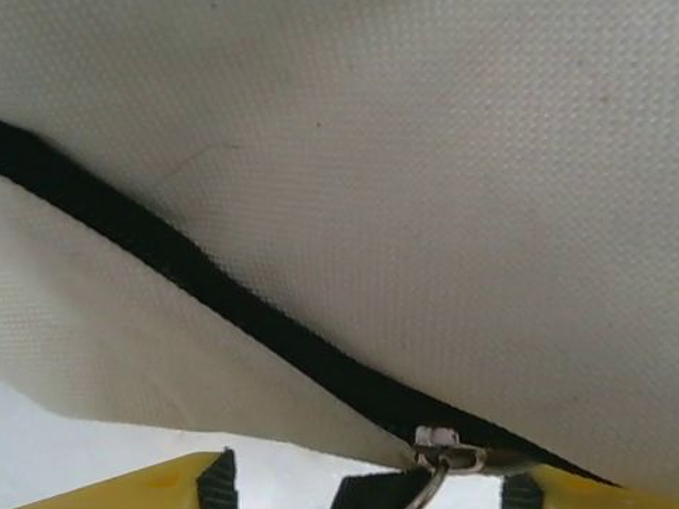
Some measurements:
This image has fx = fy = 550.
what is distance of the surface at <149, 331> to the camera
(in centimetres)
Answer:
8.0 cm
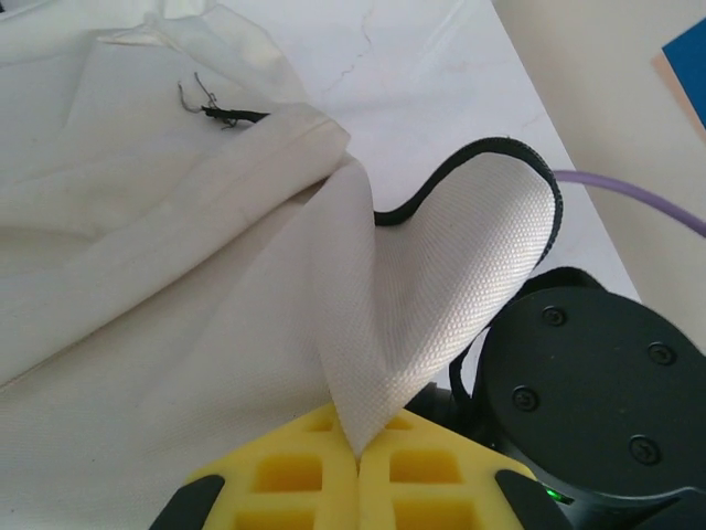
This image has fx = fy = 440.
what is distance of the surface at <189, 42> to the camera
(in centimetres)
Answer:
37.8 cm
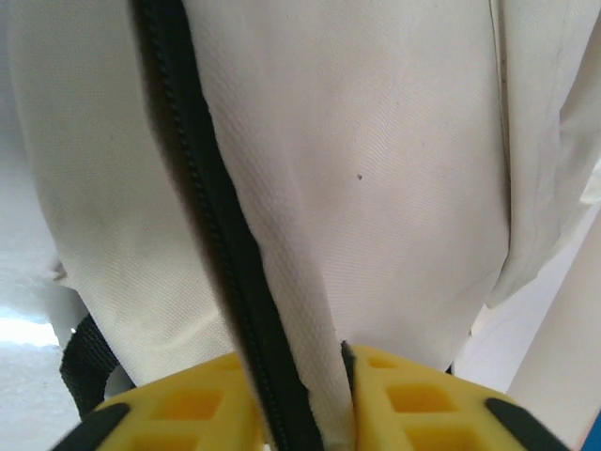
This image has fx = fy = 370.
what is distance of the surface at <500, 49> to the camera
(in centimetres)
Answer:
19.8 cm
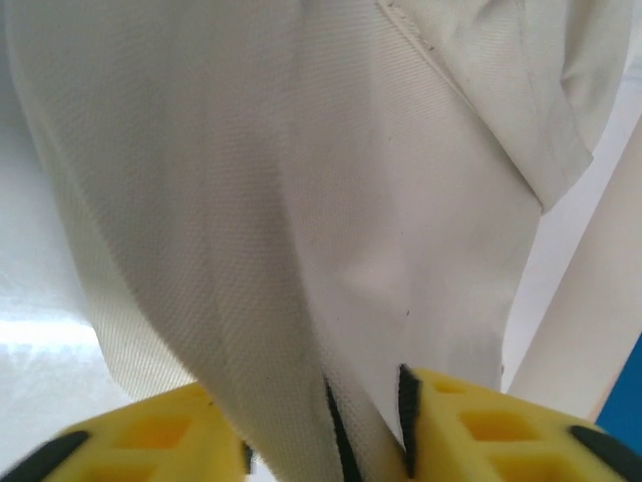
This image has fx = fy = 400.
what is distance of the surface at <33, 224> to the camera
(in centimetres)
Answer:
12.2 cm
